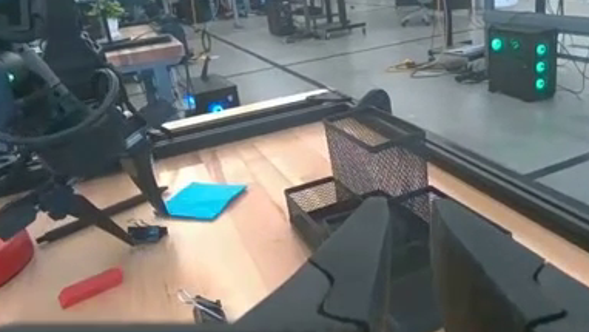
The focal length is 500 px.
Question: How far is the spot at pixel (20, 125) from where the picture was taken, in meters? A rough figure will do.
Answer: 0.41 meters

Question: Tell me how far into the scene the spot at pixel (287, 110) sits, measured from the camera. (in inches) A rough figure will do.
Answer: 33 inches

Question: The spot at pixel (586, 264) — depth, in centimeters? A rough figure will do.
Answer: 37 centimeters

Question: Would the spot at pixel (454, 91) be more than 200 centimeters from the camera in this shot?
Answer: Yep

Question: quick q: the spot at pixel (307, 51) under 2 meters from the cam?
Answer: Nope

